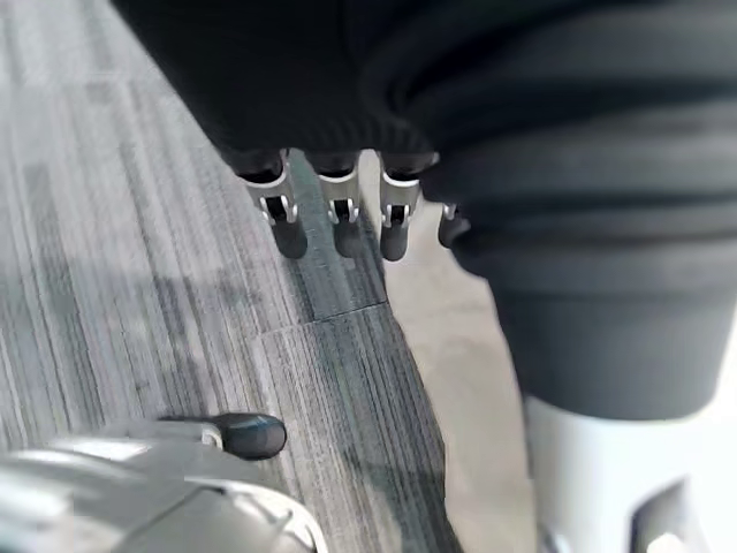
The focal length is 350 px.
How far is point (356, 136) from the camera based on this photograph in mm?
80

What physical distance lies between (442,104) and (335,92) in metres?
0.023

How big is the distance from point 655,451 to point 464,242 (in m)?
0.051

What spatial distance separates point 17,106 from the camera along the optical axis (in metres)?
0.507

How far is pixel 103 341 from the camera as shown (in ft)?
1.562

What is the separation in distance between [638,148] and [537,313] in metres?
0.029

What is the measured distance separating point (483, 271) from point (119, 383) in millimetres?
566

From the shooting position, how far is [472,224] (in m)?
0.065

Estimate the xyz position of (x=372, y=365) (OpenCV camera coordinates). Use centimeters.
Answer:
(-0.8, 12.8, 56.6)

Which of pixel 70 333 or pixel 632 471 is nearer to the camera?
pixel 632 471

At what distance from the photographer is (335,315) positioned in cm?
56.3

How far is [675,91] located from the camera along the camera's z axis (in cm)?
4.3

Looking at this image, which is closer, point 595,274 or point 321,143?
point 595,274

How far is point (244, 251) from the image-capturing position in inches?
21.34

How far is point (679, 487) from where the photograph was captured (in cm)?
6.4

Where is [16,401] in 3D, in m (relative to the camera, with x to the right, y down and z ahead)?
(-0.459, 0.145, 0.437)

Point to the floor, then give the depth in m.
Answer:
[116, 230], 0.508 m

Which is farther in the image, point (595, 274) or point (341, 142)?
point (341, 142)
